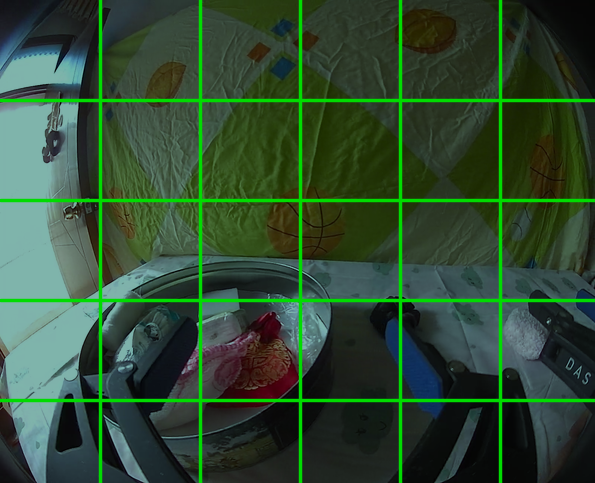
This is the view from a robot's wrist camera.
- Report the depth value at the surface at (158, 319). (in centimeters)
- Somewhere near 22.2 cm.
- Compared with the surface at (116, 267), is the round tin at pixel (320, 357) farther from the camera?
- no
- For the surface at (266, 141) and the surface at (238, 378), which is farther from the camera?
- The surface at (266, 141) is more distant.
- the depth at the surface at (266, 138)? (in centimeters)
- I'd say 35.7 cm.
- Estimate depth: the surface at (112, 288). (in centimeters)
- 40.8 cm from the camera.
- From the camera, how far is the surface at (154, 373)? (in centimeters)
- 6.4 cm.
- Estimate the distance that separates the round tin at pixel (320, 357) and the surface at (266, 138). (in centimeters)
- Somewhere around 35.1 cm.
